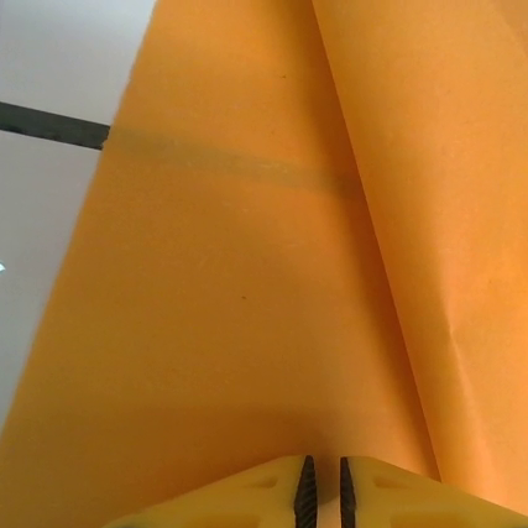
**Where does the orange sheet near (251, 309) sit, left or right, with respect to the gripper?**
left

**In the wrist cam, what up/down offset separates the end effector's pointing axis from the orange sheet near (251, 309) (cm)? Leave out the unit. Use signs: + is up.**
3.3

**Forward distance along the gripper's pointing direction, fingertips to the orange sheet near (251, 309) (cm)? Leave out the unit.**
0.6

